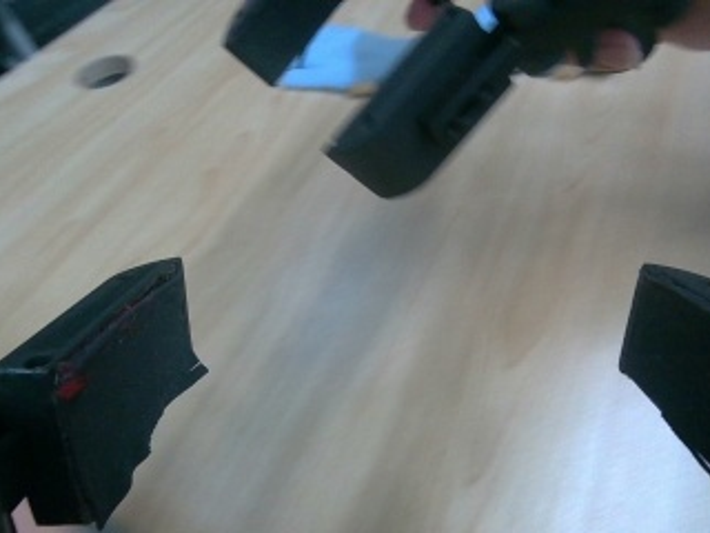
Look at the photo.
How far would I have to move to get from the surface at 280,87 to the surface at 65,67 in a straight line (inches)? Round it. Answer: 8 inches
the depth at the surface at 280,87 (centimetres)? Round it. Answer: 38 centimetres
